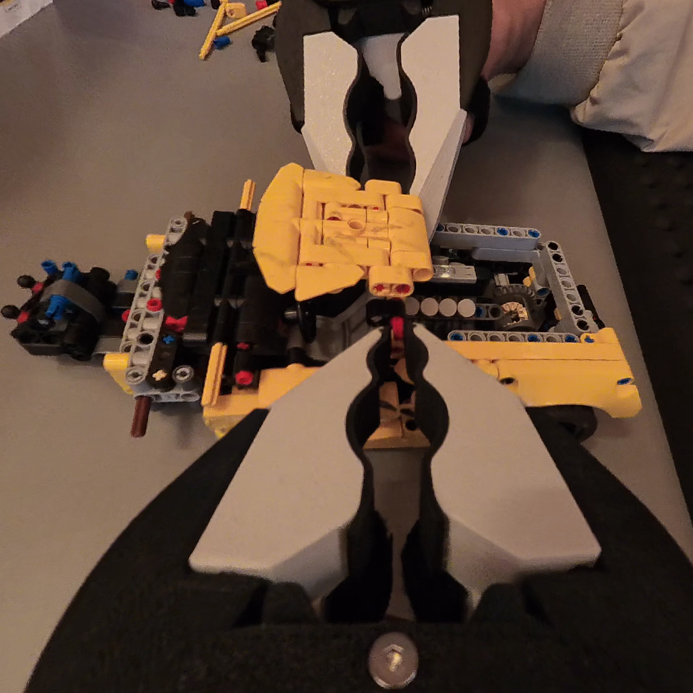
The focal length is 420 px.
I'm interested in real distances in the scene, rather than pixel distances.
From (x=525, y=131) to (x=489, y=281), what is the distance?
8.68 inches

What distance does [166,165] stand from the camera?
0.275 m

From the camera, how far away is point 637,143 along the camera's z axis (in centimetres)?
28.5

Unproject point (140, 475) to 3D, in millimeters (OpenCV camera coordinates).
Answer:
(-79, 52, 176)

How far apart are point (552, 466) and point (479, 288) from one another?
118 millimetres

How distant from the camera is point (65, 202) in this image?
25.3cm

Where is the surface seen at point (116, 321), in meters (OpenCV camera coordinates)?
(-0.100, -0.010, 0.205)

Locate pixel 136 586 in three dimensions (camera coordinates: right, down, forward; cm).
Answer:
(-3.0, 3.5, 6.4)

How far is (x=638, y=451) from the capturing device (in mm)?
185

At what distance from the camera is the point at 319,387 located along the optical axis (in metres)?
0.104

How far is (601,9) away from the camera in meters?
0.253

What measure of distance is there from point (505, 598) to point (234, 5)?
0.457 meters

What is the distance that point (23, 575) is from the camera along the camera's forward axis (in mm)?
157

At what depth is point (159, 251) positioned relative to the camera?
7.80 inches

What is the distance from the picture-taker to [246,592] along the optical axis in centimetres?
6.1

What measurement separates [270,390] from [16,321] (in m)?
0.136

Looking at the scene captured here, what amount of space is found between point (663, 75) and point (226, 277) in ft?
0.990

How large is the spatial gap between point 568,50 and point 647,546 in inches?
12.66
